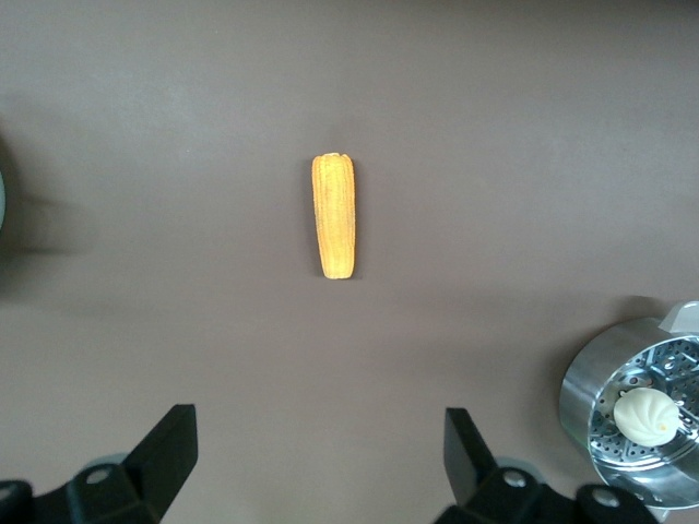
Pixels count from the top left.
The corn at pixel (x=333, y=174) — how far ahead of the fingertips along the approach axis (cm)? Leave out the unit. 34.8
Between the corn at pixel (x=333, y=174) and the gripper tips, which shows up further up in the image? The corn at pixel (x=333, y=174).
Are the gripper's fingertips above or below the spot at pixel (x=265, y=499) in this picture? Above.
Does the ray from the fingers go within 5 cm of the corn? No.
